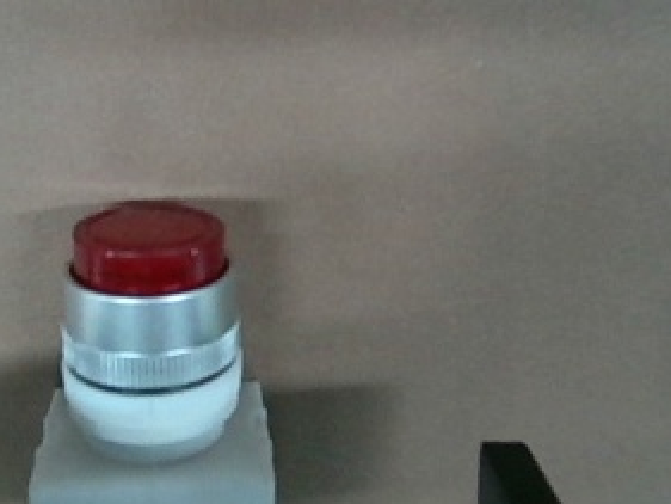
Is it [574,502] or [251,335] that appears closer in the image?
[251,335]

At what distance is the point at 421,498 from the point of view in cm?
18.3

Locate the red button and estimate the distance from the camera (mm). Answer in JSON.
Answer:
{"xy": [151, 457], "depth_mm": 141}

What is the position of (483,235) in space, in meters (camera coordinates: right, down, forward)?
(0.026, -0.003, 0.166)

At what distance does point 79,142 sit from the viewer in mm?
149

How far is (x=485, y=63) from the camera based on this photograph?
0.155 meters

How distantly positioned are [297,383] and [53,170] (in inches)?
2.28

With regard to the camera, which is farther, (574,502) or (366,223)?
(574,502)

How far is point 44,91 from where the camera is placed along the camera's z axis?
0.145 metres

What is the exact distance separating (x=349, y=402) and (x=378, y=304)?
2.0 centimetres

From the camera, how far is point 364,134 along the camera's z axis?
0.156 meters

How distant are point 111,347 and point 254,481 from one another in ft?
0.099

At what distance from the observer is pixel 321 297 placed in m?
0.165

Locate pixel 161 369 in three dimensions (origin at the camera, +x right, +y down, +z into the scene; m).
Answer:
(-0.025, 0.017, 0.135)

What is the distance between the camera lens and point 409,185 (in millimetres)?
160

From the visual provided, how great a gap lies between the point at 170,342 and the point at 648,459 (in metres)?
0.102

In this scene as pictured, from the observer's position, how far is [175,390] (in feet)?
0.451
